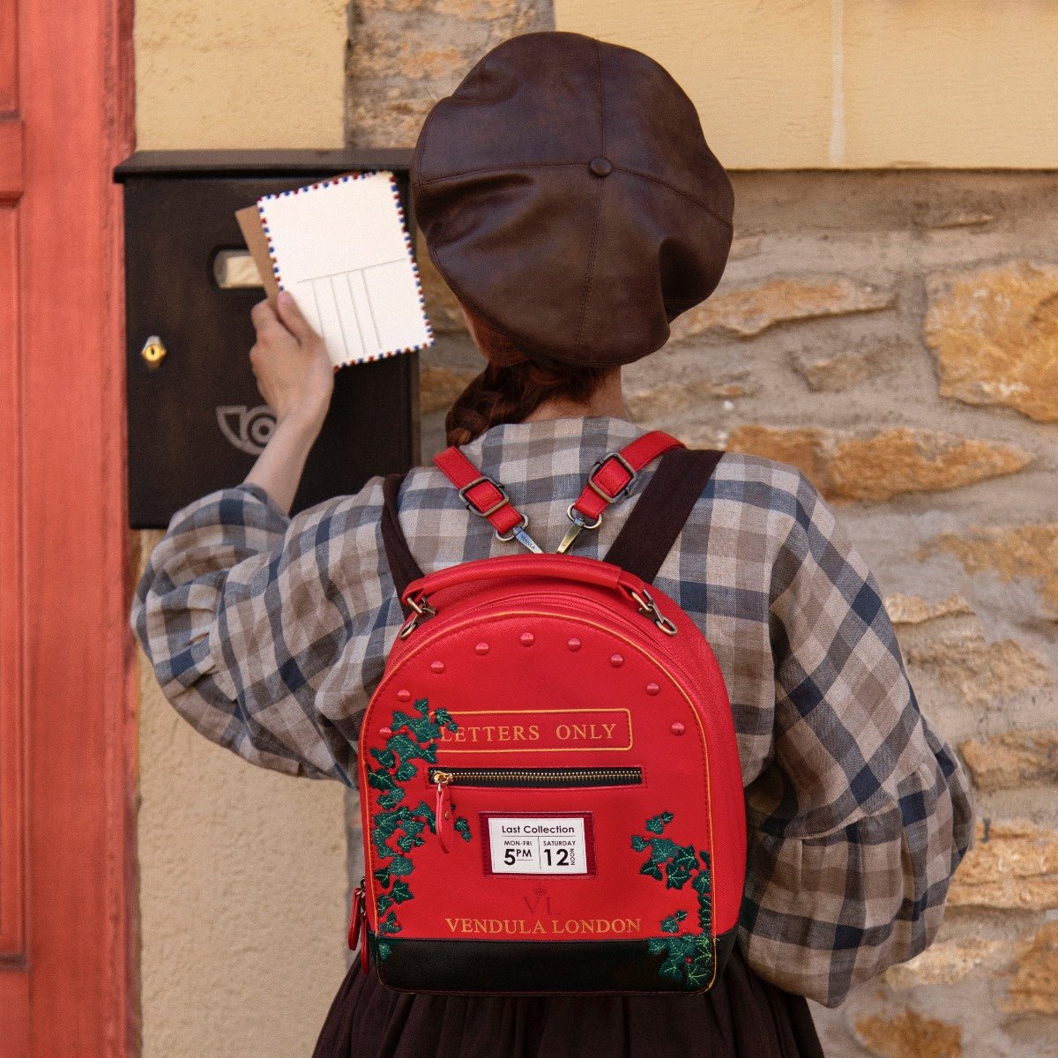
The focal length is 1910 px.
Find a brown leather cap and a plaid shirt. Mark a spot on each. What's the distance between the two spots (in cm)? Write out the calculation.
Brown leather cap: at (573, 199), depth ≈ 138.8 cm
Plaid shirt: at (728, 568), depth ≈ 138.8 cm
Difference across the image ≈ 29.1 cm
Depth difference = 138.8 - 138.8 = 0.0 cm
Distance = sqrt(difference across the image^2 + depth difference^2) = sqrt(29.1^2 + 0.0^2) = 29.1 cm
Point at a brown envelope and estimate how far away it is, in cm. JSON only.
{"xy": [258, 249], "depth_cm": 171.9}
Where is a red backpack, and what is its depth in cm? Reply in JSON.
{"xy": [552, 761], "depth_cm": 135.8}
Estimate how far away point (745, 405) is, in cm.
197.3
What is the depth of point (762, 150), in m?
1.937
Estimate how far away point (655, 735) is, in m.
1.352
